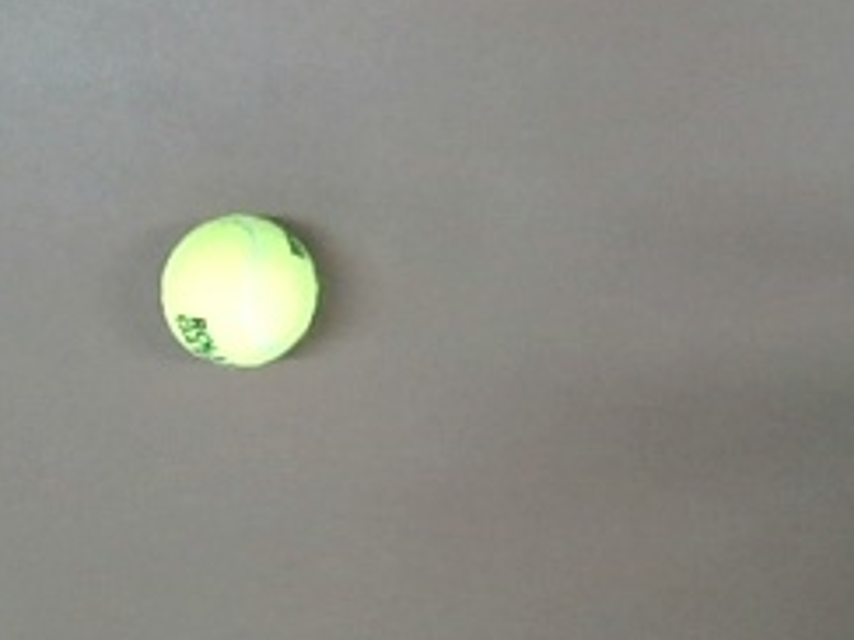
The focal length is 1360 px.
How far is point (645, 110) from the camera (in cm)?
63.4
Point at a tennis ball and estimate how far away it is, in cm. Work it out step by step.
Location: (236, 274)
Edge pixels: (184, 345), (293, 236)
Apparent span = √((293 - 184)² + (345 - 236)²) = 154 px
Actual span ≈ 6.7 cm
Distance = focal length × actual span / apparent span = 1360 × 6.7 / 154 = 59.2 cm
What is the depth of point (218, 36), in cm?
63.0
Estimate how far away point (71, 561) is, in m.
0.65
